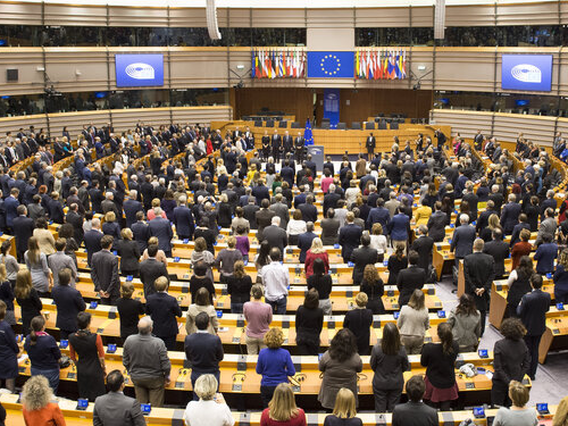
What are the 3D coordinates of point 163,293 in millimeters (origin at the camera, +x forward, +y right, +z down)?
(8125, -1559, 1041)

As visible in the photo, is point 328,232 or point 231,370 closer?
point 231,370

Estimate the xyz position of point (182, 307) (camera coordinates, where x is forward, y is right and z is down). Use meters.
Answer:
(10.29, -1.66, 1.54)

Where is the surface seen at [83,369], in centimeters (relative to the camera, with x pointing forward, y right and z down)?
(728, -231, 181)

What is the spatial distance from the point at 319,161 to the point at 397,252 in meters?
17.4

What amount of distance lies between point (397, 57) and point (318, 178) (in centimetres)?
1241

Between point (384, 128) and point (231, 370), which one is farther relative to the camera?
point (384, 128)

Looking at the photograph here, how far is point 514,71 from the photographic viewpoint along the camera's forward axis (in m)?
29.1

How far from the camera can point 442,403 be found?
7160 millimetres

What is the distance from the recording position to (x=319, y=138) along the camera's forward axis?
1174 inches

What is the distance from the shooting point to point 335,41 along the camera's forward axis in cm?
3256

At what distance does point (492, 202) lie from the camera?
1149 cm

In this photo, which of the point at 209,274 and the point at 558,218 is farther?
the point at 558,218

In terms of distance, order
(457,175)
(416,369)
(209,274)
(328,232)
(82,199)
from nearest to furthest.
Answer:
(416,369) → (209,274) → (328,232) → (82,199) → (457,175)

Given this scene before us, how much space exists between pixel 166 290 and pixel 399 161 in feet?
43.1

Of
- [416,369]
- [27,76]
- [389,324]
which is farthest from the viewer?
[27,76]

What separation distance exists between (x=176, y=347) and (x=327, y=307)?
2.28 meters

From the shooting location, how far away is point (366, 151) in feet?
95.7

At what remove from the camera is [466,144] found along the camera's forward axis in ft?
81.5

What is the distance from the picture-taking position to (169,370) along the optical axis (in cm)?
712

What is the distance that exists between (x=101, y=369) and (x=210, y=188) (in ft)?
28.1

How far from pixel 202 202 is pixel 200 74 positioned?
805 inches

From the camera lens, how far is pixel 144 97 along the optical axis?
3251 centimetres
